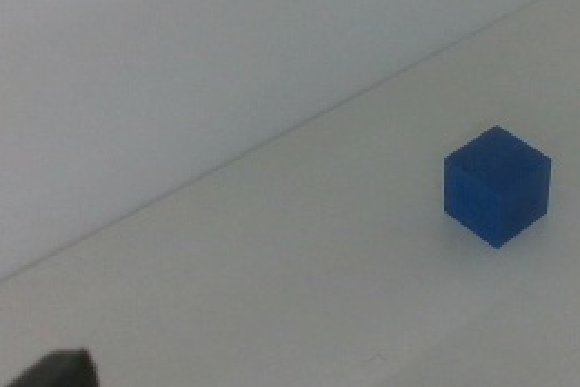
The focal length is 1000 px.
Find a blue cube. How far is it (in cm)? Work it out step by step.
Pixel: (498, 167)
Edge pixels: (453, 152), (539, 215)
Size in pixels = √((539 - 453)² + (215 - 152)²) = 107 px
Actual size ≈ 7.5 cm
Distance from the camera = focal length × actual size / size in pixels = 1000 × 7.5 / 107 = 70.1 cm
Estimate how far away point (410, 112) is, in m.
0.802
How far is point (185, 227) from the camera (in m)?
0.723
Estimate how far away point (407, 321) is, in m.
0.648
